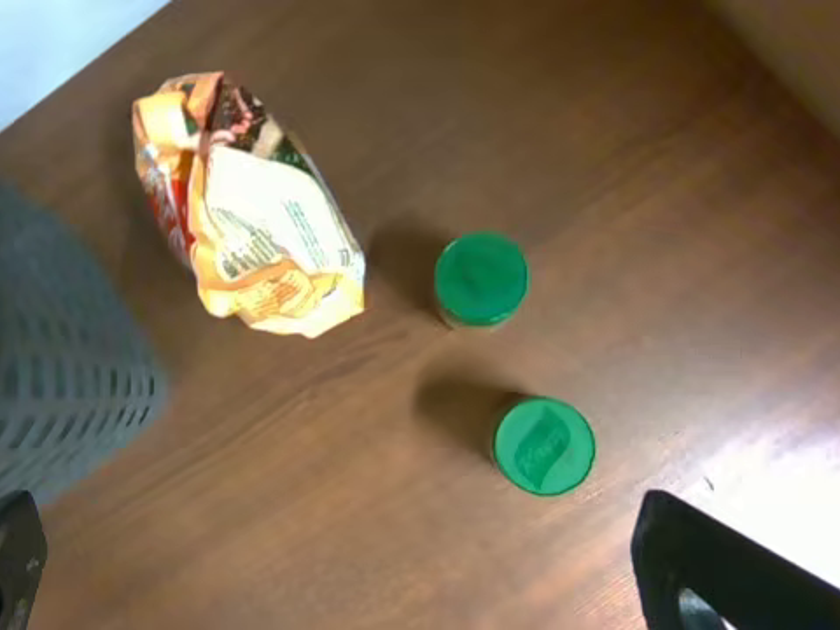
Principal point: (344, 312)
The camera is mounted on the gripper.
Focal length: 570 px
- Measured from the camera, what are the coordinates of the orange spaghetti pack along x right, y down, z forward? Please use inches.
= (-2.9, -3.1, 15.9)
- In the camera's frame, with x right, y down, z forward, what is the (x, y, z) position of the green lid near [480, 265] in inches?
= (3.8, -1.3, 16.0)
